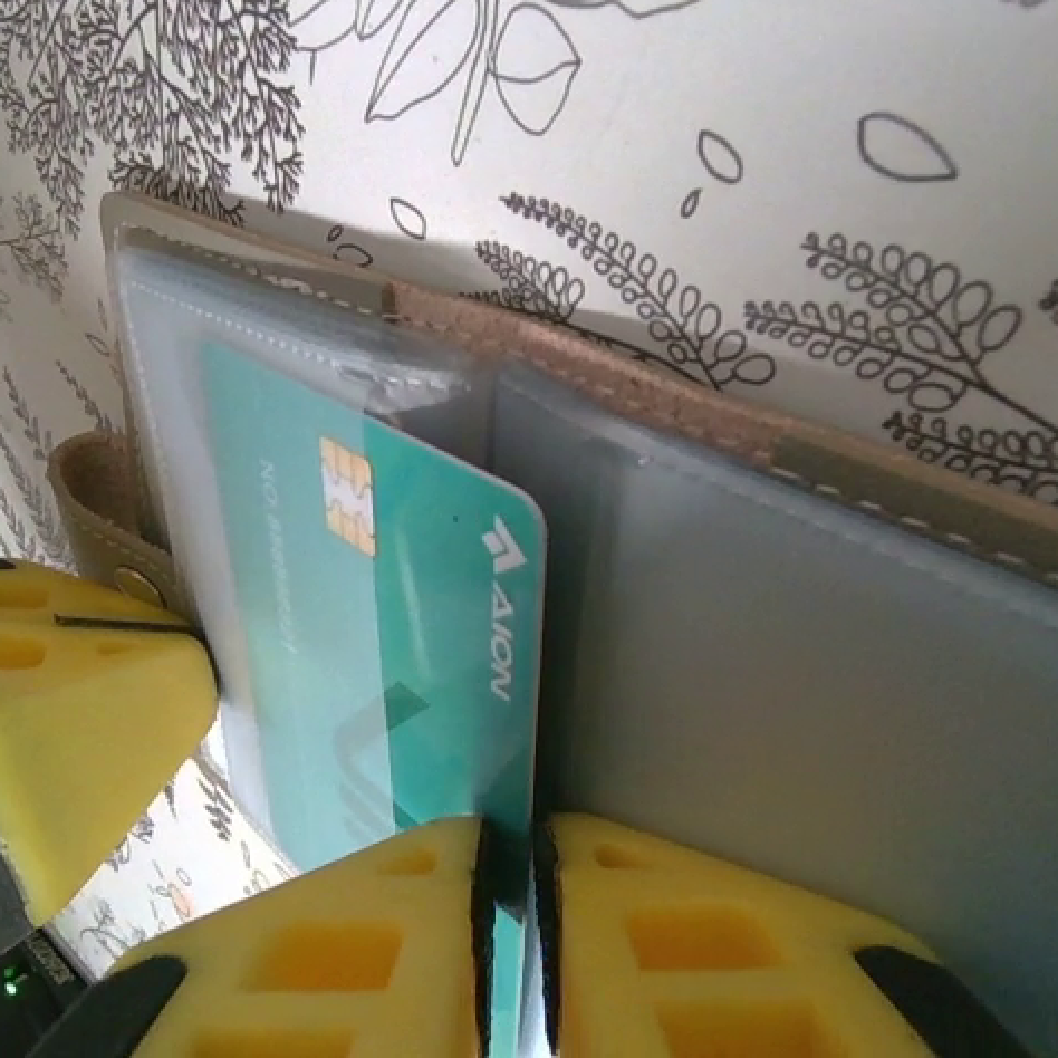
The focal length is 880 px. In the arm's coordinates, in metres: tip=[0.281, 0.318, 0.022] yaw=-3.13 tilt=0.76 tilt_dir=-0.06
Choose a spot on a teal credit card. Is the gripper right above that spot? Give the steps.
Teal credit card: pixel (387, 561)
Going straight down, the gripper lands at: (515, 853)
Gap right in the picture ≈ -0.015 m
Gap up in the picture ≈ 0.030 m
Picture right, in the arm's axes = (cos(yaw), sin(yaw)) = (cos(-3.13), sin(-3.13)) = (-1.000, -0.012)
Picture up, in the arm's axes = (-sin(yaw), cos(yaw)) = (0.012, -1.000)
Move = gap right × picture right + gap up × picture up = -0.015 × (-1.000, -0.012) + 0.030 × (0.012, -1.000) = (0.015, -0.030) m
New position = tip + move = (0.281, 0.318) + (0.015, -0.030) = (0.296, 0.288) m
Length of the move = √(0.015² + (-0.030)²) = 0.034 m
Lined up (within 0.02 m)? 0.034 ≥ 0.02, so no
